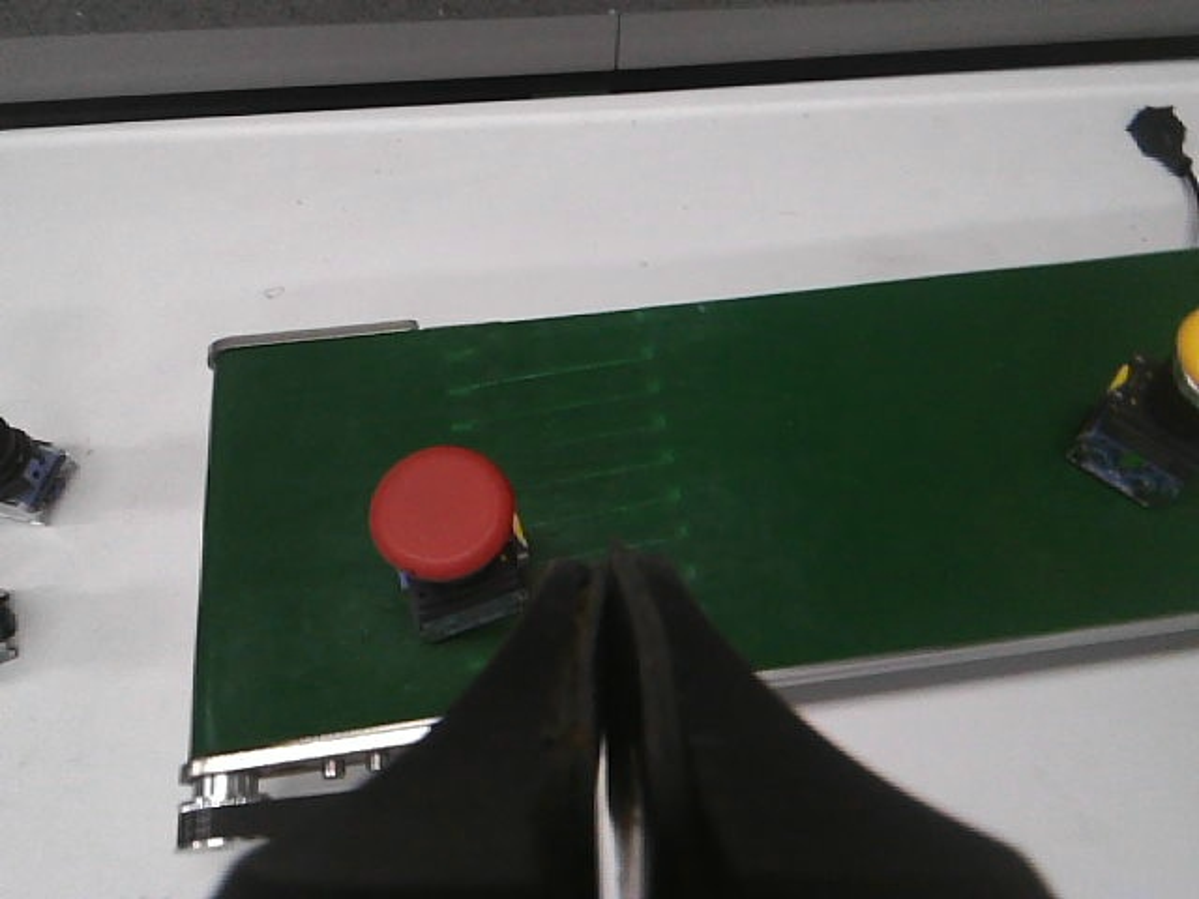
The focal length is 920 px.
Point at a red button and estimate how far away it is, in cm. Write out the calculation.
Pixel: (443, 506)
Edge pixels: (370, 513), (512, 513)
Span in pixels = 512 - 370 = 142 px
True span ≈ 4.1 cm
Distance from the camera = focal length * true span / span in pixels = 920 * 4.1 / 142 = 26.6 cm
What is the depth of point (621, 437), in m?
0.340
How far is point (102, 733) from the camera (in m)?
0.351
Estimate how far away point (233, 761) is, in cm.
28.4
